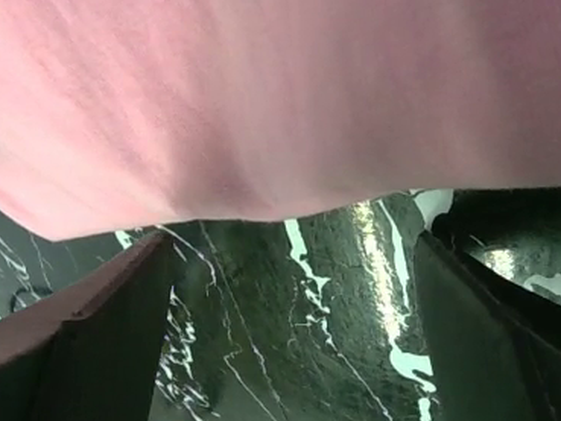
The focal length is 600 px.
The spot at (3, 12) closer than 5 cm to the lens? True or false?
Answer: False.
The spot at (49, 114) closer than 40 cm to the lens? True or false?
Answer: True.
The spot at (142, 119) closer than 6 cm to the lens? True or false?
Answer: False.
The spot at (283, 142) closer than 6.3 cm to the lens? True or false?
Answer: False.
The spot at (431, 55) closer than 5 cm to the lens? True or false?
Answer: False.
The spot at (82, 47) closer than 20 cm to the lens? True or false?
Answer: True.
